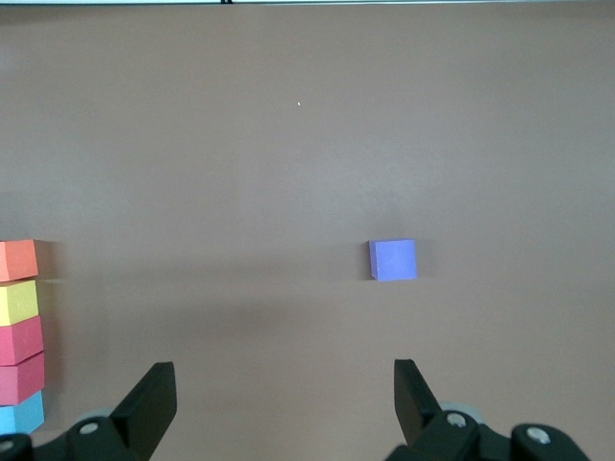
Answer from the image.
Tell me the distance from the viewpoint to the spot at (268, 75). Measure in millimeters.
That's 608 millimeters.

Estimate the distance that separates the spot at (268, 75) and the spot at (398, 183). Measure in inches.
11.0 inches

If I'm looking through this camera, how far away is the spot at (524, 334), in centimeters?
62.8 centimeters, roughly.

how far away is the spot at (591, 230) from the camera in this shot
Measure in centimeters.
About 62.1 centimeters from the camera.

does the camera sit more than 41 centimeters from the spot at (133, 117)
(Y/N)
Y

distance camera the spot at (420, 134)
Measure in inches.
Depth: 24.2 inches.

